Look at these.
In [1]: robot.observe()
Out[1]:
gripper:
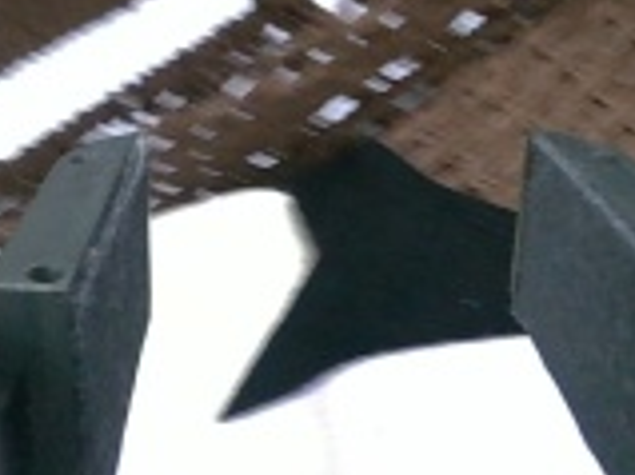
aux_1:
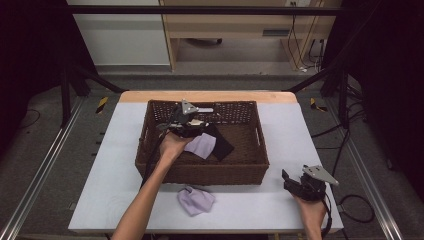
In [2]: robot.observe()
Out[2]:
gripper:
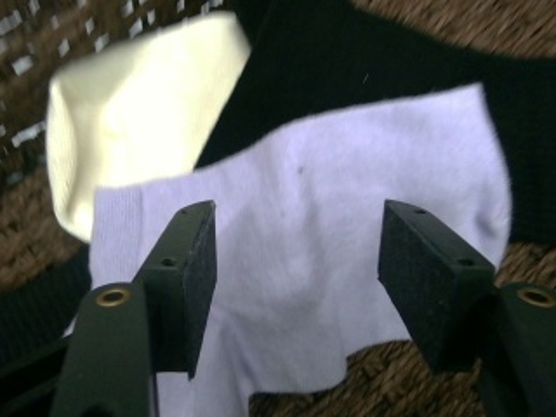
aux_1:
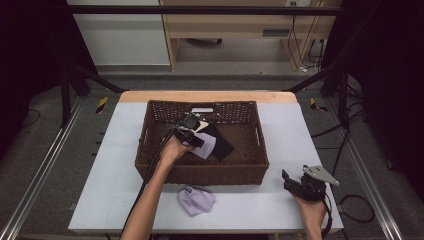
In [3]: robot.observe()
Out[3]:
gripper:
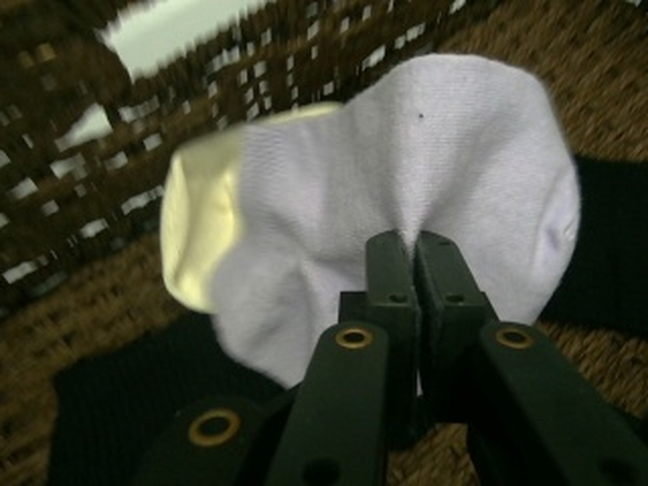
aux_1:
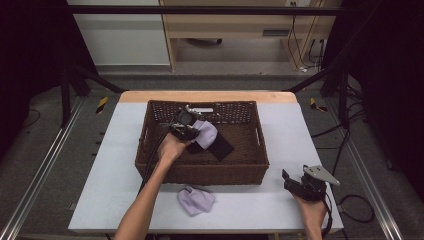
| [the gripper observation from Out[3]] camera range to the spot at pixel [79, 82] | 0.137 m |
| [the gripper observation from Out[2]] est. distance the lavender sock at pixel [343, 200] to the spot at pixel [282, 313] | 0.040 m |
